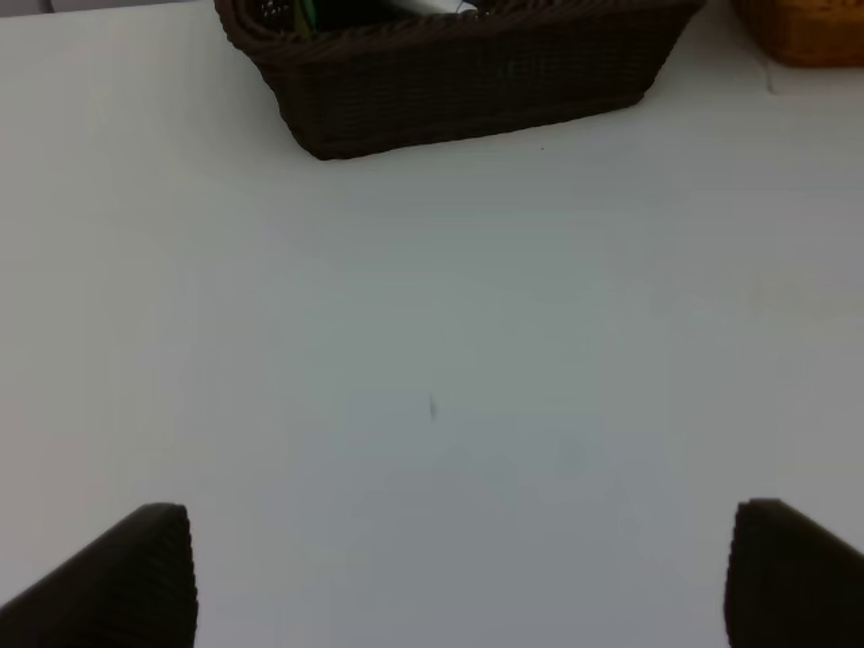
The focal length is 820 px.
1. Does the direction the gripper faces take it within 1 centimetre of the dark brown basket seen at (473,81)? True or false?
false
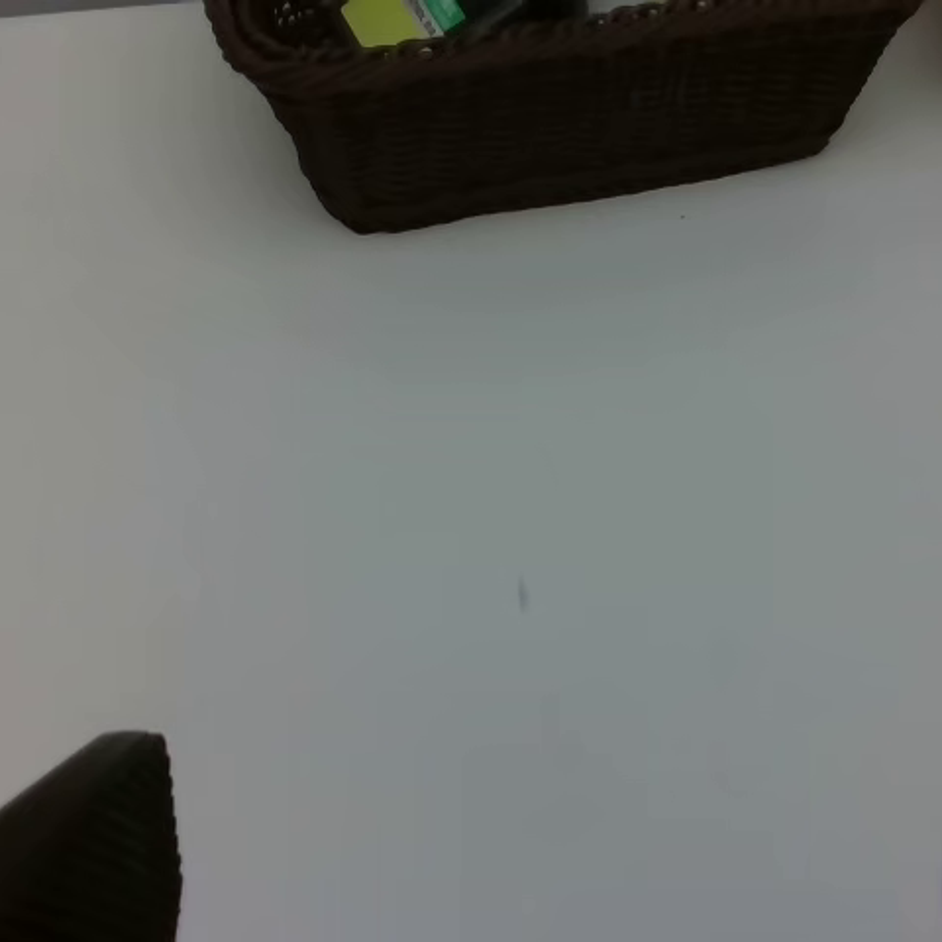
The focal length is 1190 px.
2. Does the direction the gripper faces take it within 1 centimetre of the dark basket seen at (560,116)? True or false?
false
